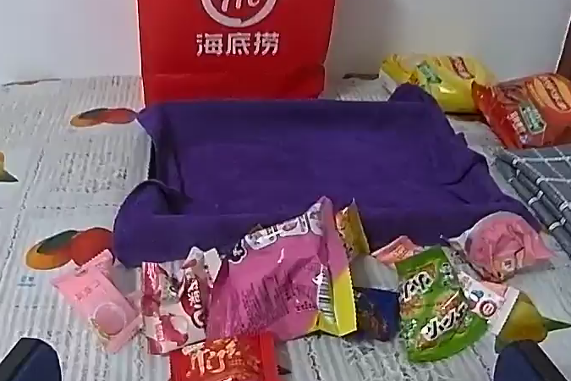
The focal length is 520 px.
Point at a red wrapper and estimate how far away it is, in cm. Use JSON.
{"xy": [224, 368], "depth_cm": 31.4}
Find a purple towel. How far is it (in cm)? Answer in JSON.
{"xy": [233, 166], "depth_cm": 52.6}
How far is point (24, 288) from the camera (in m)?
0.377
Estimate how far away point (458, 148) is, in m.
0.515
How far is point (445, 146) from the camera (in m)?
0.541
